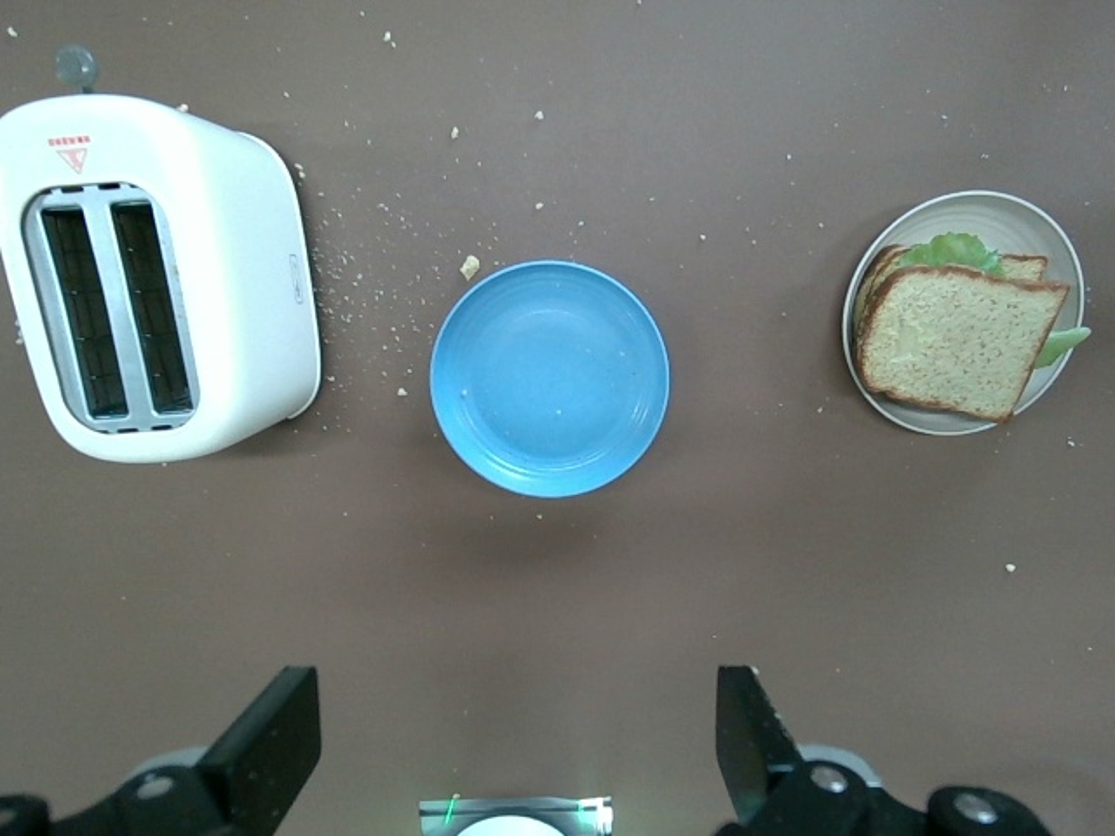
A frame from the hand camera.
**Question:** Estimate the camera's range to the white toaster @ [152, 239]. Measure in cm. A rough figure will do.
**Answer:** Approximately 42 cm.

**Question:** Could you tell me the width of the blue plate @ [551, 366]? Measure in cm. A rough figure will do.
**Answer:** Approximately 20 cm.

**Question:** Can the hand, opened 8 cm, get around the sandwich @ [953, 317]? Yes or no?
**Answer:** No.

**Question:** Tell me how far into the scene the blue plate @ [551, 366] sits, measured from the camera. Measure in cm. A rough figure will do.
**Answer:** Approximately 57 cm.

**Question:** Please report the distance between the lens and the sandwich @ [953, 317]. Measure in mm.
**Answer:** Approximately 511 mm.

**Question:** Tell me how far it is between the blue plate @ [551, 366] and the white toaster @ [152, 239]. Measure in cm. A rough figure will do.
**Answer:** Approximately 30 cm.

